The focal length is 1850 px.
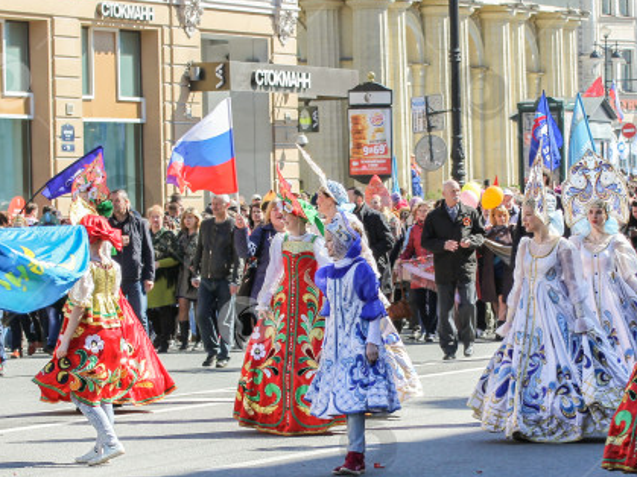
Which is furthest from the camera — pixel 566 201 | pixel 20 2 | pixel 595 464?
pixel 20 2

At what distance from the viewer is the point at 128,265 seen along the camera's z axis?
1703 centimetres

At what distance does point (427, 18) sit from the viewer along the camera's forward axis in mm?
59258

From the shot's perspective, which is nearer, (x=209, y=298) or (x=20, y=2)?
(x=209, y=298)

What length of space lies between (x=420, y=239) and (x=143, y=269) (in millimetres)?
3858

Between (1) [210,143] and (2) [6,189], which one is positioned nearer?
(1) [210,143]

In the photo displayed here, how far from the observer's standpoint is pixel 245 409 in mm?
13346

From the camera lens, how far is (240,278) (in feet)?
67.4

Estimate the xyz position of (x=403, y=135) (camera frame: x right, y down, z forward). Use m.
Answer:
(2.61, -3.15, 56.56)

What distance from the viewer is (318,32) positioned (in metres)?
55.6

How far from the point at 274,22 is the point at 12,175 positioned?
801cm

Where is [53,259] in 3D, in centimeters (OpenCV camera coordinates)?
(-185, 14, 1294)

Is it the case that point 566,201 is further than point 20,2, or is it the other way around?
point 20,2

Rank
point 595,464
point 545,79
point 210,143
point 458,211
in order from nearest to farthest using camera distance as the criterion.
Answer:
point 595,464
point 458,211
point 210,143
point 545,79

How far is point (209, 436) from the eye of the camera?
13114 mm

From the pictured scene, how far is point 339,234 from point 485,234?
8993 mm

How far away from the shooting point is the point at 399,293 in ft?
77.2

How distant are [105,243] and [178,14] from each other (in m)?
22.7

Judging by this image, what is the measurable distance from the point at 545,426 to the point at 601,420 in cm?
39

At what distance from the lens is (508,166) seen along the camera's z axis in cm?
6269

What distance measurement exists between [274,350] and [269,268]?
71cm

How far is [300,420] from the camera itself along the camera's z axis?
1294 centimetres

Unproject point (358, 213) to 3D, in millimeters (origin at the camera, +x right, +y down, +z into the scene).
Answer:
(442, -280, 20606)
